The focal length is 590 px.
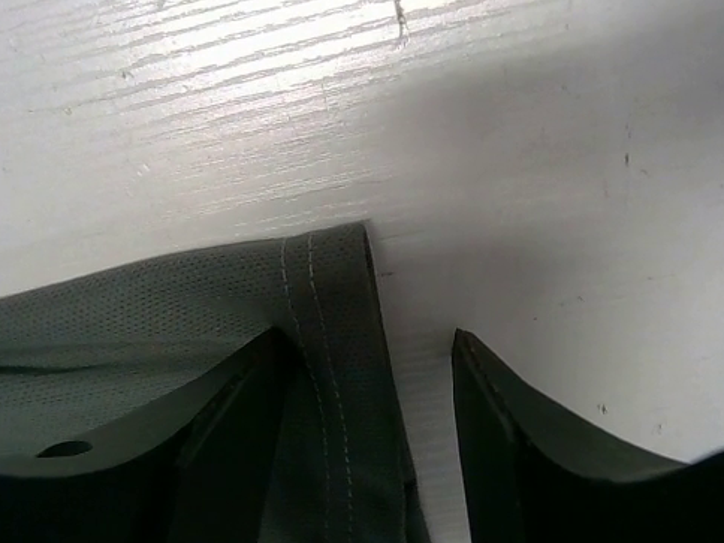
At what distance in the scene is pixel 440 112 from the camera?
132mm

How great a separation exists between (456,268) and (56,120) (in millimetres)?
100

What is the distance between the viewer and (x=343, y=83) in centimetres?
13.1

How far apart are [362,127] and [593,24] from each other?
0.179ft

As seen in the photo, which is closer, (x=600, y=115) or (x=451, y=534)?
(x=600, y=115)

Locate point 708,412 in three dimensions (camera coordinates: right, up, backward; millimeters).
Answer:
(93, -38, -150)

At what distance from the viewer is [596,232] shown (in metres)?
0.14

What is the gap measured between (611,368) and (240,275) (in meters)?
0.10

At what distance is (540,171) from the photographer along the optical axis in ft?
0.44

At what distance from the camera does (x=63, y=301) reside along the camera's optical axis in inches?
5.83

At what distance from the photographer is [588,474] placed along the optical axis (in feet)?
0.20

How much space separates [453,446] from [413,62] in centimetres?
10.0

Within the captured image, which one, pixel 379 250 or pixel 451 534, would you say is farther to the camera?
pixel 451 534

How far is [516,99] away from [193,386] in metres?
0.09

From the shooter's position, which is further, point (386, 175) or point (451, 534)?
point (451, 534)

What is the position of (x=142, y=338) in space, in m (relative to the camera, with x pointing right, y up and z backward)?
(-0.054, -0.017, -0.148)

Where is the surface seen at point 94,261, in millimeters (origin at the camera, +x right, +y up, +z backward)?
(-67, 3, -150)

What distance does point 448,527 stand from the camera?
0.550ft

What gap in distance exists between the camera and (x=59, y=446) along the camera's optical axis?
0.263ft

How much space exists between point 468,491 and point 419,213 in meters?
0.06

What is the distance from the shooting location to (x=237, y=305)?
0.472 ft
